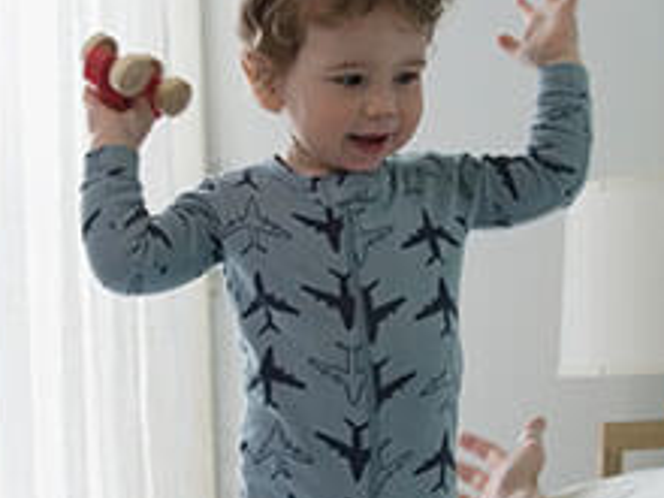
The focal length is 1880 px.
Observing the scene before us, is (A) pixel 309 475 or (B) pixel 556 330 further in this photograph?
(B) pixel 556 330

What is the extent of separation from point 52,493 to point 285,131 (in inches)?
32.6

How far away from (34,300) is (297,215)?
1.92m

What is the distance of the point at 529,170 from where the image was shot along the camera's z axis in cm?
184

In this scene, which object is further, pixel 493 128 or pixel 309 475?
pixel 493 128

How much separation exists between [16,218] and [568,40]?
1.87m

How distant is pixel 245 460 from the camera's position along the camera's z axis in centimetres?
176

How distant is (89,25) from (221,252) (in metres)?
1.86

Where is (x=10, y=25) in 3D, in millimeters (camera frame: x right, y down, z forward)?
(-612, -425, 3542)

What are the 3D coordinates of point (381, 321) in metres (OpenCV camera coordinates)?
(0.04, 0.07, 1.73)

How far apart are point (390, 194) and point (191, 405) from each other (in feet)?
6.16

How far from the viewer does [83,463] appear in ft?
11.7

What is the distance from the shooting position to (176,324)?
3558mm

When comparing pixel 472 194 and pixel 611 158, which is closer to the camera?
pixel 472 194

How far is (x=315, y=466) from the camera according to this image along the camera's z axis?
171 cm

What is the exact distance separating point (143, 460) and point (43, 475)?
20 centimetres

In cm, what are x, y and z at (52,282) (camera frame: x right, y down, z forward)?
(-53, 6, 357)

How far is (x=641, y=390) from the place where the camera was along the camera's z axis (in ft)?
11.9

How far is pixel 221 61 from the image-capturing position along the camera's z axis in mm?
3631

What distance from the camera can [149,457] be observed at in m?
3.56

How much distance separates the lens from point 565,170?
6.08 feet
